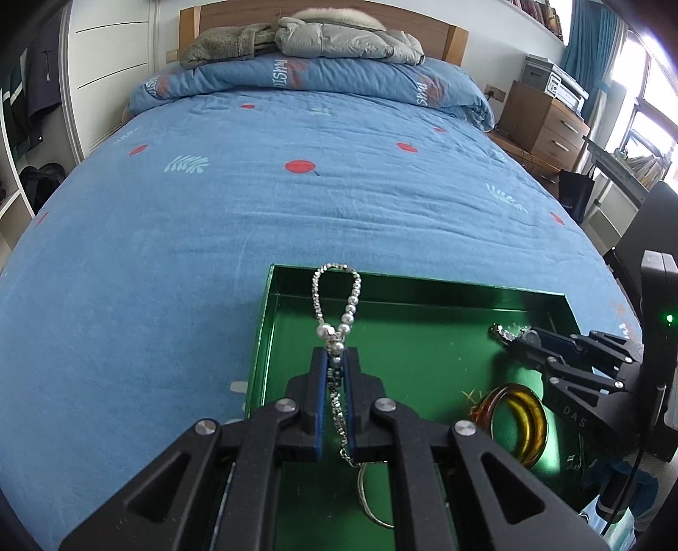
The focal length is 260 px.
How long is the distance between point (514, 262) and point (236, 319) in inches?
12.76

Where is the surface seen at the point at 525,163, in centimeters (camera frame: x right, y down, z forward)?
(111.8, -72.0, 110.2)

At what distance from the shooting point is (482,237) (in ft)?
0.982

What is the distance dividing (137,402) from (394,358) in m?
0.191

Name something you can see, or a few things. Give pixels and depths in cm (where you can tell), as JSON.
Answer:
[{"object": "silver bead necklace", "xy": [337, 296]}, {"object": "bed cover", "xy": [297, 191], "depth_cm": 29.4}, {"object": "green tray", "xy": [423, 283], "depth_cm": 18.9}, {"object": "amber bangle", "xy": [520, 417]}]

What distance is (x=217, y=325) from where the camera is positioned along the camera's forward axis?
17.7 centimetres

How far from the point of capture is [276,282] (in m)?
0.183

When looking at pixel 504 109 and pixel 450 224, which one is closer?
pixel 450 224

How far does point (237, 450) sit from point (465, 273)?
0.255m

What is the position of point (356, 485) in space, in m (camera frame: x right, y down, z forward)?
(0.012, 0.119, 0.121)

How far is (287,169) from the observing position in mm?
327

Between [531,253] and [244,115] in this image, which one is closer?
[531,253]

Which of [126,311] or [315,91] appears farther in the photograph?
[315,91]

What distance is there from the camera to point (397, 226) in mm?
277

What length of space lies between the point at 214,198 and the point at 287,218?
0.099 metres

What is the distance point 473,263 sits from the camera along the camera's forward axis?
26.0 cm

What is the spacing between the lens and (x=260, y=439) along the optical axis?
0.062 metres

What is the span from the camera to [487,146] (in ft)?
2.143
